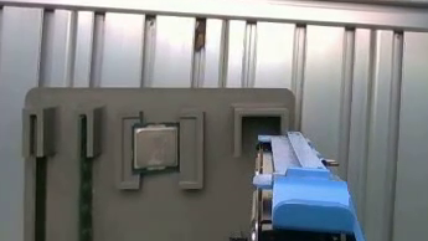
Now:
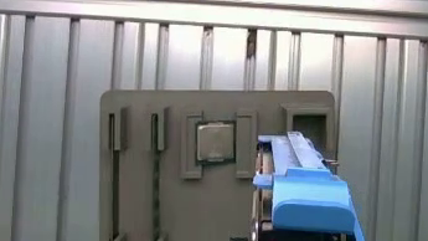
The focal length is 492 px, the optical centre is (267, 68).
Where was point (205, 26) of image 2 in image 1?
[147, 15]
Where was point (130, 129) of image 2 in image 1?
[58, 133]
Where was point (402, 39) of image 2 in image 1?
[373, 29]
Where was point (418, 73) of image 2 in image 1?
[392, 68]
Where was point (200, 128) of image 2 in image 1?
[137, 131]
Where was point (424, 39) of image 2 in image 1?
[399, 29]
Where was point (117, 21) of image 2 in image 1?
[46, 9]
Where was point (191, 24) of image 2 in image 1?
[131, 12]
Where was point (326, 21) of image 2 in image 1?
[287, 9]
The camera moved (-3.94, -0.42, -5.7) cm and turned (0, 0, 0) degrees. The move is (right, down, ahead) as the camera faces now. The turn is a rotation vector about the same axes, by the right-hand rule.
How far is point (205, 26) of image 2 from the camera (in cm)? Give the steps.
Same point in image 1: (147, 15)
Lens distortion: small
Corrected for the turn = (147, 15) rotated by (0, 0, 0) degrees = (147, 15)
Disparity in x = 147 − 205 = -58 px
Pixels from centre = 147 − 267 = -120 px
Depth = (focal length × move right − pixels from centre × move ahead) / disparity = (492 × (-3.94) − (-120) × (-5.7)) / (-58) = (-1938.48 − 684) / (-58) = -2622.48 / (-58) = 45.2 cm
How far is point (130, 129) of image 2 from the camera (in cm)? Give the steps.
Same point in image 1: (58, 133)
Lens distortion: small
Corrected for the turn = (58, 133) rotated by (0, 0, 0) degrees = (58, 133)
Disparity in x = 58 − 130 = -72 px
Pixels from centre = 58 − 267 = -209 px
Depth = (focal length × move right − pixels from centre × move ahead) / disparity = (492 × (-3.94) − (-209) × (-5.7)) / (-72) = (-1938.48 − 1191.3) / (-72) = -3129.78 / (-72) = 43.5 cm
